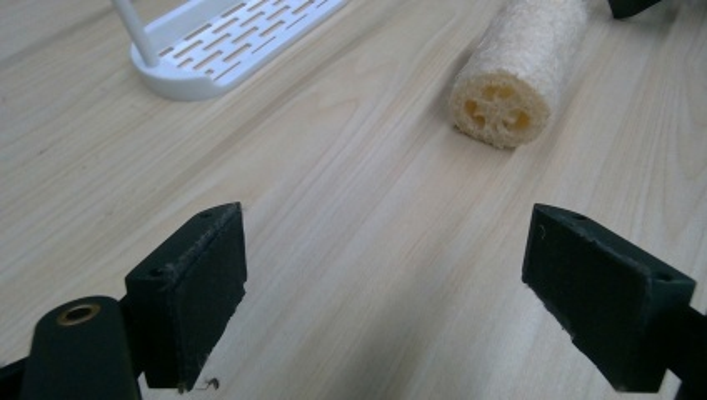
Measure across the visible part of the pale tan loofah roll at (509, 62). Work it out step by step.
Physical span ≈ 4.3 cm
Edge pixels: (475, 51), (565, 82)
Apparent span = √((565 - 475)² + (82 - 51)²) = 95 px
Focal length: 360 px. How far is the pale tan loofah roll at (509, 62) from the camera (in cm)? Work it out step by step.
Distance = focal length × physical span / apparent span = 360 × 4.3 / 95 = 16.3 cm
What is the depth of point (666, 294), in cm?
6.2
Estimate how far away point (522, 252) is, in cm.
15.9
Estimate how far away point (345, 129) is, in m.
0.195
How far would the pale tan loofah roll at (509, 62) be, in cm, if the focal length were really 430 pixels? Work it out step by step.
Distance = focal length × physical span / apparent span = 430 × 4.3 / 95 = 19.5 cm
